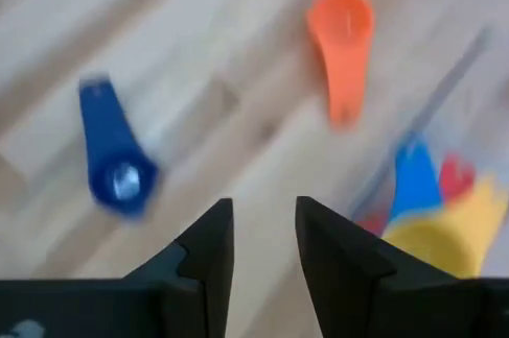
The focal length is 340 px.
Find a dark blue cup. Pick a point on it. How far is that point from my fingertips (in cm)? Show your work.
Where the fingertips would meet: pixel (264, 213), depth ≈ 11.0 cm
Dark blue cup: pixel (116, 159), depth ≈ 28.5 cm
Forward = object depth − fingertip depth = 28.5 − 11.0 = 17.5 cm
Right of the fingertips ≈ -10.9 cm
Down from the fingertips ≈ -1.5 cm
Total distance = √(forward² + right² + down²) = √(17.5² + (-10.9)² + (-1.5)²) = 20.7 cm
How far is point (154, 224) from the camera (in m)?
0.29
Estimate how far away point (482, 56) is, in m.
0.36
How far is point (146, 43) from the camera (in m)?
0.32
